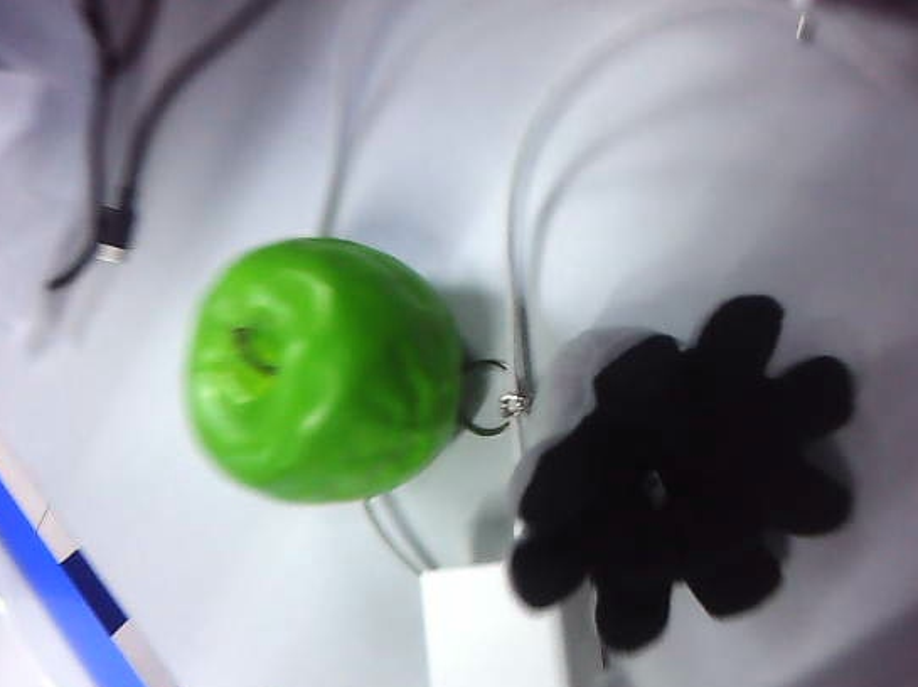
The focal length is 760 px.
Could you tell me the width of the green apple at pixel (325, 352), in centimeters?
8
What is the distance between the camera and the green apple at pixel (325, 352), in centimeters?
20
